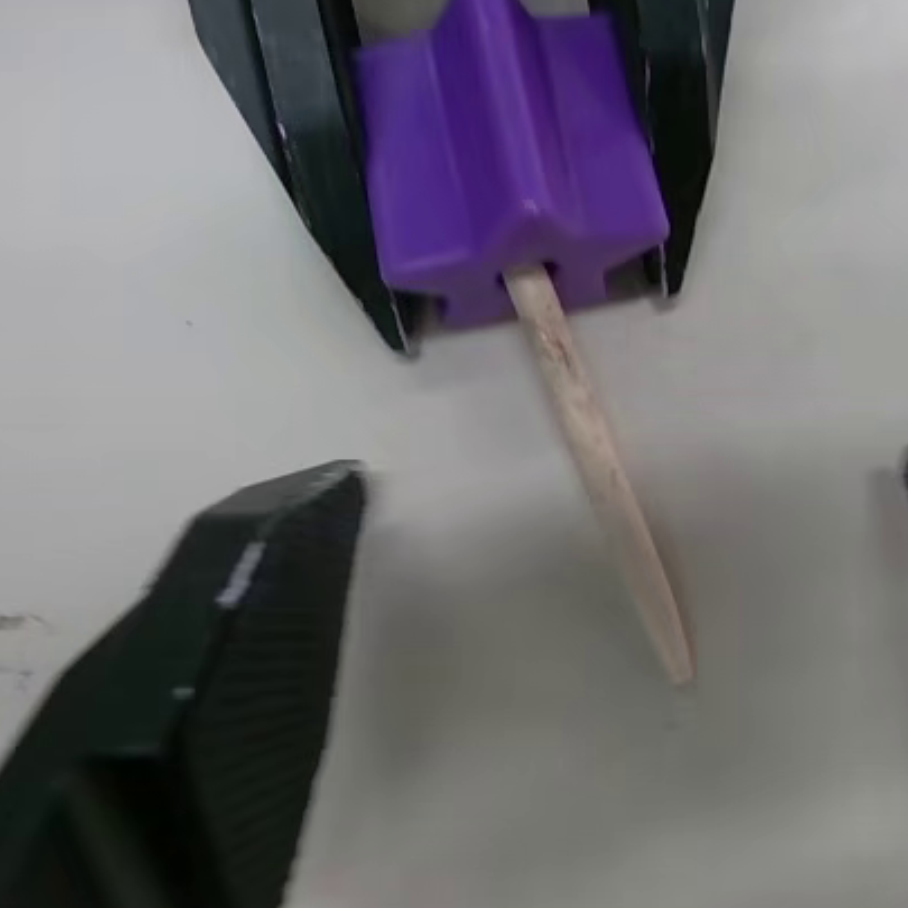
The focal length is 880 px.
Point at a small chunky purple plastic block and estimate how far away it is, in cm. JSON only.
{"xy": [505, 160], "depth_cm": 9.0}
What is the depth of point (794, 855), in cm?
9.9
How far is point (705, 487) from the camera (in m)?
0.109
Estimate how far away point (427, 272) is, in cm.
9.7
